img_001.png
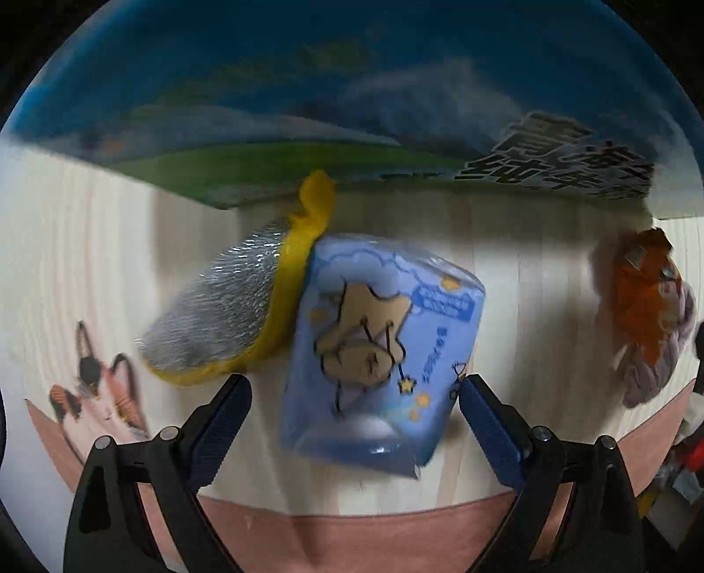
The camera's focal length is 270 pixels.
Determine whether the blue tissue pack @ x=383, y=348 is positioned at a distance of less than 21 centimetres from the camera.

yes

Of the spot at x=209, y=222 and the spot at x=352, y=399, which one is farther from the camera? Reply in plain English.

My answer is the spot at x=209, y=222.

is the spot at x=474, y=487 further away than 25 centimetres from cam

no

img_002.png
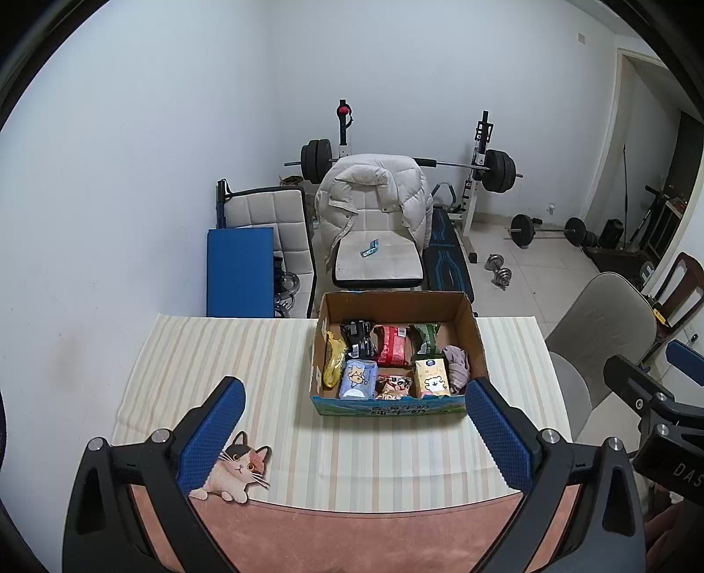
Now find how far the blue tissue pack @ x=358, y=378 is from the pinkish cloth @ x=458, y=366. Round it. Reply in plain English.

Close to 21 centimetres.

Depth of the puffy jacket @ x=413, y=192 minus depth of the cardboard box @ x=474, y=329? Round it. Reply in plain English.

It's 73 centimetres farther away.

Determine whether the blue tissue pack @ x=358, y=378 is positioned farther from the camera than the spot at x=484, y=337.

no

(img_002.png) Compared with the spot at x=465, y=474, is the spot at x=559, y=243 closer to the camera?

no

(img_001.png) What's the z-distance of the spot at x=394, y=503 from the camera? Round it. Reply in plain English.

The spot at x=394, y=503 sits about 14 centimetres away.

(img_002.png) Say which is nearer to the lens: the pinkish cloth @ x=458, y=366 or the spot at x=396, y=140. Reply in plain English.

Closer: the pinkish cloth @ x=458, y=366

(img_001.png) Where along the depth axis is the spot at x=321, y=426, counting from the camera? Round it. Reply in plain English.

Maybe 10 centimetres.

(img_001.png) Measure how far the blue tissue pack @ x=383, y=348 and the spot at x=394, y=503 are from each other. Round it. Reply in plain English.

My estimate is 13 centimetres.

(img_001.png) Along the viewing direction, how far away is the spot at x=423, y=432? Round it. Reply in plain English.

About 10 centimetres.

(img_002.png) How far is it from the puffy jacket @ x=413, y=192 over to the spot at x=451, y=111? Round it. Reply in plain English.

Roughly 102 centimetres in a straight line.

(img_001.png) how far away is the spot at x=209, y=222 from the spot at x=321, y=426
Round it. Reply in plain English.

12 centimetres

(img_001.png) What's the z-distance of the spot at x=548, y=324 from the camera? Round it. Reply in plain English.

Its depth is about 13 centimetres.

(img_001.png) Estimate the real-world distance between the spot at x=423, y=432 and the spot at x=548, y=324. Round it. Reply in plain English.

Around 10 centimetres.

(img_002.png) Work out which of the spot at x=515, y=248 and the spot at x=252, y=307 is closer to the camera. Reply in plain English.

Should be the spot at x=252, y=307.

